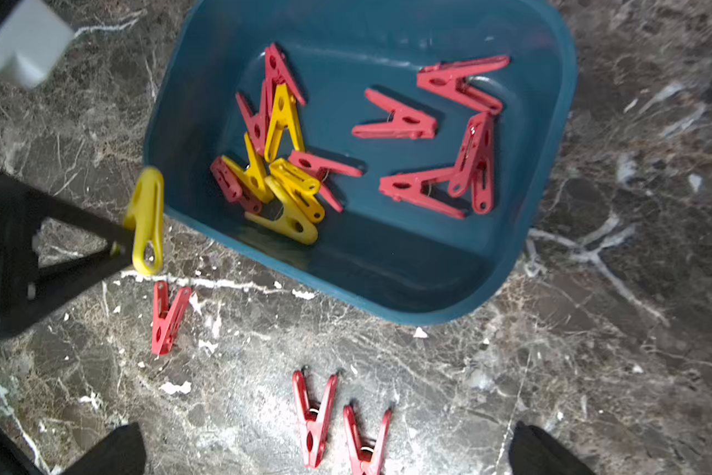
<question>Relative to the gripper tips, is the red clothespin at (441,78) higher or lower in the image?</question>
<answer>higher</answer>
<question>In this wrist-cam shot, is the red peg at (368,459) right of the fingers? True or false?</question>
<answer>true</answer>
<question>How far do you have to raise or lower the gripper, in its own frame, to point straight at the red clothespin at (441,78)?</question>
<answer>62 millimeters up</answer>
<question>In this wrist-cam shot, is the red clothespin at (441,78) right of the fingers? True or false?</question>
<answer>true</answer>
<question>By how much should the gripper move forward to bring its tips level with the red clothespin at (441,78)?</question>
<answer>189 millimeters</answer>
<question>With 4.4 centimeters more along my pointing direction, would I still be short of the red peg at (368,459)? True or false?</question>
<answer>true</answer>
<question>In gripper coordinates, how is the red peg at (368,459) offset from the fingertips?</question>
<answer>26 millimeters right / 135 millimeters down / 85 millimeters forward</answer>
